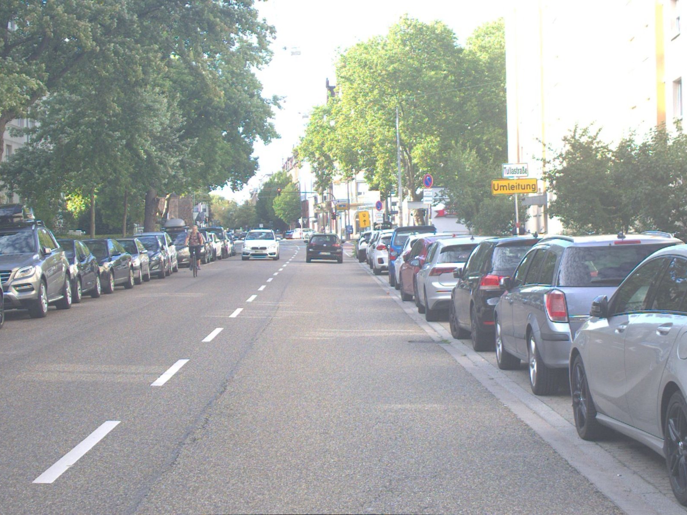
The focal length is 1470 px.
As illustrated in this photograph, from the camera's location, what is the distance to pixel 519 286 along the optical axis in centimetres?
1580

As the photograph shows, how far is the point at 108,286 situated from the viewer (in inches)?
1393

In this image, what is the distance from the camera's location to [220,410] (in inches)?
498

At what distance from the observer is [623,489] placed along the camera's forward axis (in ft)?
29.2

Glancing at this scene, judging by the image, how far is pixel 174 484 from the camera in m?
8.84

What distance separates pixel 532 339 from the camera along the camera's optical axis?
47.7 feet

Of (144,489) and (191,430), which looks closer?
(144,489)

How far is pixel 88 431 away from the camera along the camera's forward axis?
11.2m

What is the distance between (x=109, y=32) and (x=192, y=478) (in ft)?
126

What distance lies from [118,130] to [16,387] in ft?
163

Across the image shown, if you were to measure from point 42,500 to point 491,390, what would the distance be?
23.5ft

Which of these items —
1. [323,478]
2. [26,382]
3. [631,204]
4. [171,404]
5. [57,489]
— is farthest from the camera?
[631,204]

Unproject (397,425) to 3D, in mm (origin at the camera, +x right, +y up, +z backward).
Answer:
(439, -1346, -11920)

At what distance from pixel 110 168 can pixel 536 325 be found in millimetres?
52377

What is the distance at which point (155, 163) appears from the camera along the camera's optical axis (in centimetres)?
6532

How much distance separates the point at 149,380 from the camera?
15287 millimetres

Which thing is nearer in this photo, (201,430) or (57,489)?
(57,489)

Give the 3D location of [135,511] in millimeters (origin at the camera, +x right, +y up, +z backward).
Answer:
(-1129, -1368, -7948)

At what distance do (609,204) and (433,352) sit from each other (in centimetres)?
2753

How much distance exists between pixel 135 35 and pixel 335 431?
39128mm

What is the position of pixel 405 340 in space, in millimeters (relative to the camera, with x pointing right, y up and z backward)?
(926, -1216, -21793)

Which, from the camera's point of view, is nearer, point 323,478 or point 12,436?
point 323,478

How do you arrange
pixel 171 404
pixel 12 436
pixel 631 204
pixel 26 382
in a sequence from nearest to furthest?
pixel 12 436, pixel 171 404, pixel 26 382, pixel 631 204
